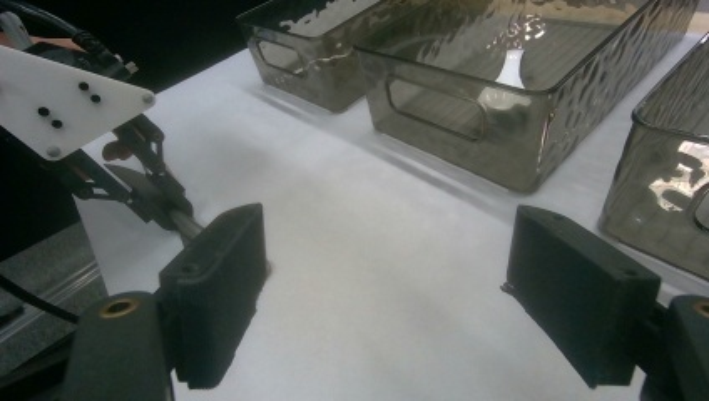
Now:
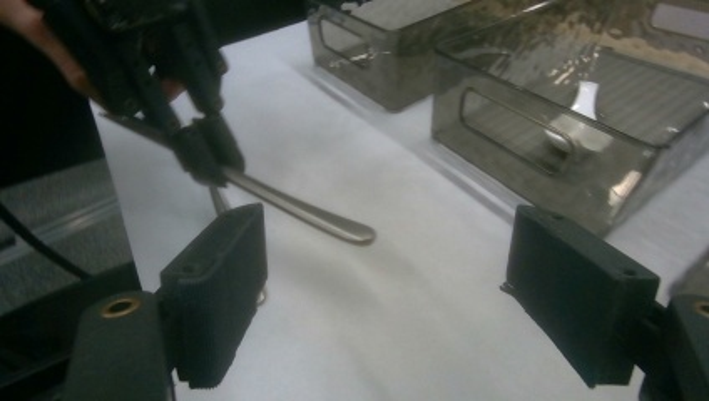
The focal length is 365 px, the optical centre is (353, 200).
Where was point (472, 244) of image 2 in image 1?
[417, 219]
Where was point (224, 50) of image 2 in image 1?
[180, 87]
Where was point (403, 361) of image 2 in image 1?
[359, 336]
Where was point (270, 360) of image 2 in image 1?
[238, 358]
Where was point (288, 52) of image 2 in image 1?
[239, 76]
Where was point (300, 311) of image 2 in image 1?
[263, 310]
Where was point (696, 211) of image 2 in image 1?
[620, 149]
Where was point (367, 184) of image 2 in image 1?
[317, 183]
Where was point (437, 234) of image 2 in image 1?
[384, 216]
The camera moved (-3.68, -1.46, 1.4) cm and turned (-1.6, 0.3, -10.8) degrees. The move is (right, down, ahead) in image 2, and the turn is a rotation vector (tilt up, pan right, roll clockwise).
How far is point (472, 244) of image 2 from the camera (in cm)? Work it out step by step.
Match in image 1: (417, 219)
Lens distortion: small
Corrected for the turn = (417, 219) rotated by (1.6, -0.3, 10.8) degrees = (411, 220)
Disparity in x = 411 - 472 = -61 px
Pixels from centre = 411 - 353 = 58 px
Depth = (focal length × move right - pixels from centre × move ahead) / disparity = (365 × (-3.68) - 58 × 1.4) / (-61) = (-1343.2 - 81.2) / (-61) = -1424.4 / (-61) = 23.4 cm
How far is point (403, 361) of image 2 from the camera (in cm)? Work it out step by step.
Match in image 1: (359, 336)
Lens distortion: small
Corrected for the turn = (359, 336) rotated by (1.6, -0.3, 10.8) degrees = (333, 323)
Disparity in x = 333 - 403 = -70 px
Pixels from centre = 333 - 353 = -20 px
Depth = (focal length × move right - pixels from centre × move ahead) / disparity = (365 × (-3.68) - (-20) × 1.4) / (-70) = (-1343.2 - (-28)) / (-70) = -1315.2 / (-70) = 18.8 cm
